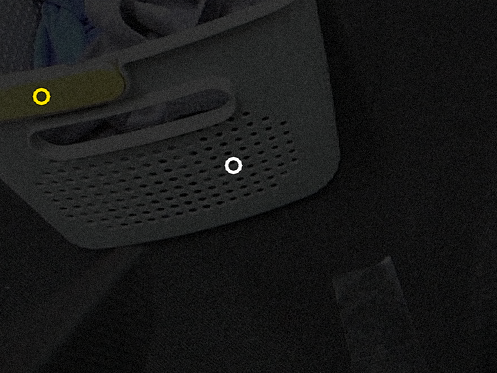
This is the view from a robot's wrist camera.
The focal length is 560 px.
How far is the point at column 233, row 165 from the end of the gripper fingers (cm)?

26.0 cm

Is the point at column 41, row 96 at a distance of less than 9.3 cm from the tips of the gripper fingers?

no

